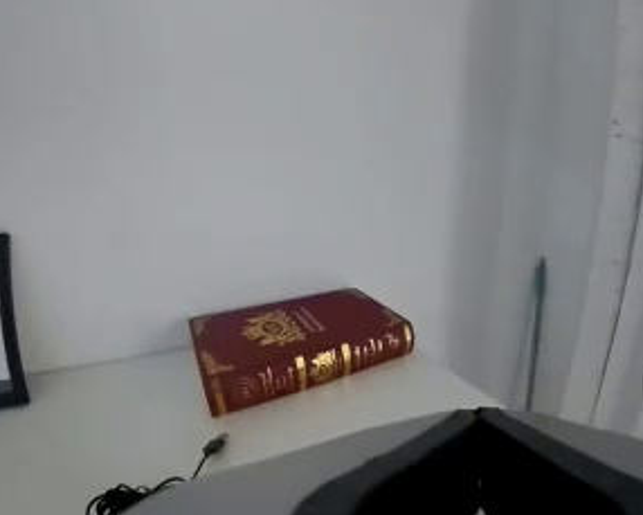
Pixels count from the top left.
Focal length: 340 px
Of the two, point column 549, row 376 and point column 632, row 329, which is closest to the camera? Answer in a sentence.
The nearer to the camera, of point column 549, row 376 and point column 632, row 329, is point column 632, row 329.
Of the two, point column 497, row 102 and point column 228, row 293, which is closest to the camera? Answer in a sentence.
The nearer to the camera, of point column 497, row 102 and point column 228, row 293, is point column 228, row 293.
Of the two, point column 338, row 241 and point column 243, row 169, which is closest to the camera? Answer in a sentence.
The nearer to the camera, of point column 338, row 241 and point column 243, row 169, is point column 243, row 169.
